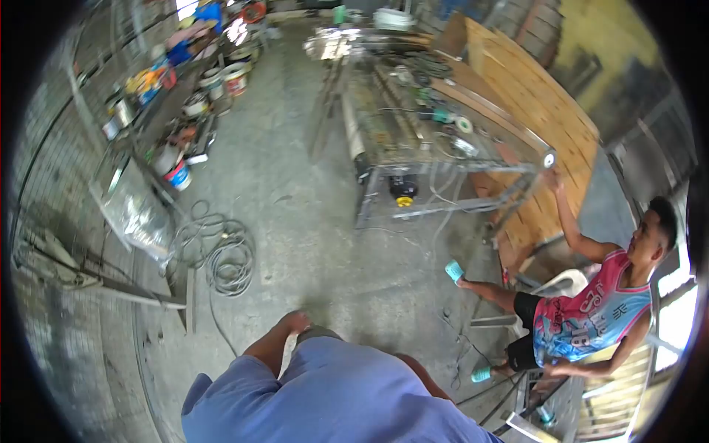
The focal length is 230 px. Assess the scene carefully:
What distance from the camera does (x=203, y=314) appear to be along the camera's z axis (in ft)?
3.640

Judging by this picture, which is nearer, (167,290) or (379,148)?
(379,148)

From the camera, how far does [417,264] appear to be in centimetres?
152.1

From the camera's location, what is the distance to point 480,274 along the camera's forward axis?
1.520 metres

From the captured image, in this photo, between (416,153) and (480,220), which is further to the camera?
(480,220)

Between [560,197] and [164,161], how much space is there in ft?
7.611

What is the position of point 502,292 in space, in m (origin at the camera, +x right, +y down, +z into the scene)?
(0.798, 0.377, 1.052)

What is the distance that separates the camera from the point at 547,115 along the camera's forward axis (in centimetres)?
123.4

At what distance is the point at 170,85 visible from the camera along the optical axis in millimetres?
900

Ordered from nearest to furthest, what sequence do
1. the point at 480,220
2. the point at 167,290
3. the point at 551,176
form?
the point at 551,176, the point at 167,290, the point at 480,220

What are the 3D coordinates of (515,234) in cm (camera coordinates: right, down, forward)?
(123.6, 7.1, 150.0)

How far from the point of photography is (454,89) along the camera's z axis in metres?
1.184

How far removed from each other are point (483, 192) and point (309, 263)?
1600 millimetres

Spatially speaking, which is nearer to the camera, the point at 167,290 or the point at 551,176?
the point at 551,176

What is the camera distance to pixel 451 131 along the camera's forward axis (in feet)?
3.283

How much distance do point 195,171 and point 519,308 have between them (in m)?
2.437

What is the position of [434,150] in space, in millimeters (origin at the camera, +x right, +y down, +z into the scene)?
(325, -324, 908)

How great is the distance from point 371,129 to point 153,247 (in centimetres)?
160.0

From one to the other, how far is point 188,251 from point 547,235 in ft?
8.621

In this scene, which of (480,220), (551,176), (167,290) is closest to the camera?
(551,176)

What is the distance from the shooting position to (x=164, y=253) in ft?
3.683

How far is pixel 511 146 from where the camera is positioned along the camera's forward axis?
107.3 centimetres

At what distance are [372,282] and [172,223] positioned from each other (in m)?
1.484
